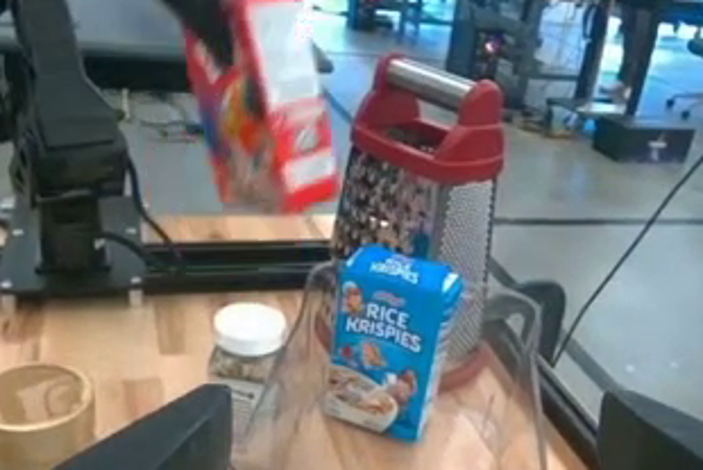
Depth check: which is nearer the camera, the red cereal carton at (x=264, y=110) or the metal grater at (x=420, y=182)? Use a full sentence.
Between the red cereal carton at (x=264, y=110) and the metal grater at (x=420, y=182), the lens is nearest to the red cereal carton.

Is the blue cereal box at (x=400, y=294)'s width bigger than 10 cm? Write 1 for yes and 0 for no.
0

